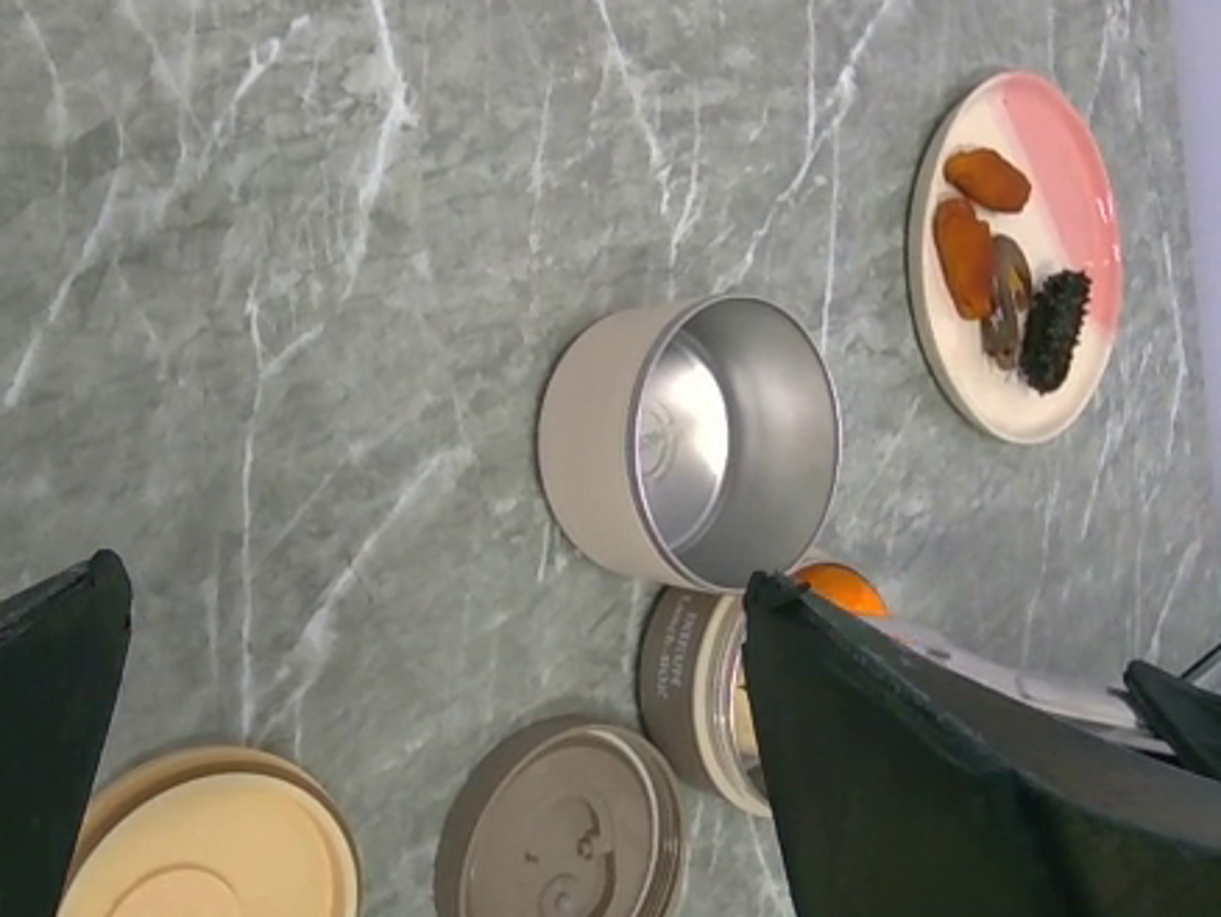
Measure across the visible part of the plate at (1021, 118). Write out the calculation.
True span ≈ 20.7 cm
Edge pixels: (1014, 73), (1014, 441)
Span in the image = 441 - 73 = 368 px
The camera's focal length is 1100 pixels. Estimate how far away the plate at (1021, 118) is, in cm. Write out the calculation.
Distance from the camera = focal length * true span / span in the image = 1100 * 20.7 / 368 = 61.9 cm
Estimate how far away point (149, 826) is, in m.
0.345
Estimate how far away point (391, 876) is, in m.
0.410
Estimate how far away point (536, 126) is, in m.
0.437
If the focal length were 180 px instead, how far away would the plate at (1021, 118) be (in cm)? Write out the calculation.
Distance from the camera = focal length * true span / span in the image = 180 * 20.7 / 368 = 10.1 cm
